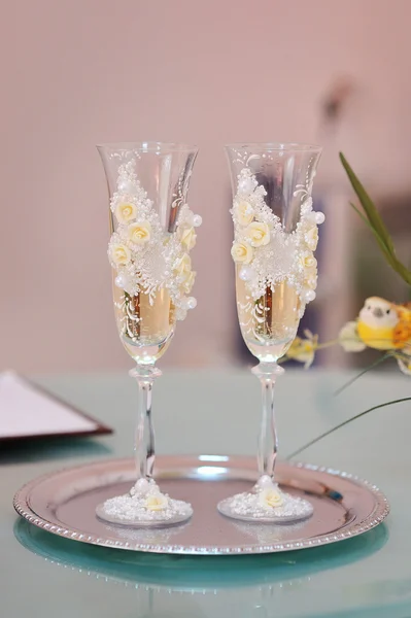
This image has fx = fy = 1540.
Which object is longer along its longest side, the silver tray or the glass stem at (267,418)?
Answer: silver tray
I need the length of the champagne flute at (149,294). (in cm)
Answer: 24.3
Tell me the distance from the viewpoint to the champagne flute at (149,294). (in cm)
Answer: 97.6
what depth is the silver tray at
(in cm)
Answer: 105.7
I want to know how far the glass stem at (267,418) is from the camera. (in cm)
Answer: 101.1
